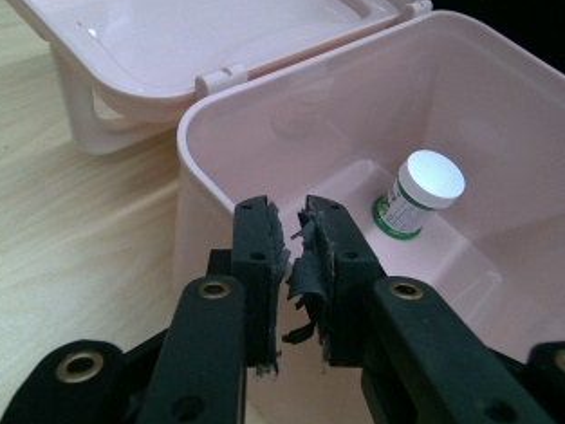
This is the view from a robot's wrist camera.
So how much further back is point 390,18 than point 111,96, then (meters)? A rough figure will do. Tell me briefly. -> Looks like 0.09 m.
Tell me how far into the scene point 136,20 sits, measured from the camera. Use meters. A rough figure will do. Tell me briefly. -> Depth: 0.22 m.
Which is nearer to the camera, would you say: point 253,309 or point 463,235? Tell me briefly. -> Closer: point 253,309
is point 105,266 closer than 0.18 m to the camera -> no
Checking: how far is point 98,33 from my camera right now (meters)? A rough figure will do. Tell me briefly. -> Looks like 0.21 m.
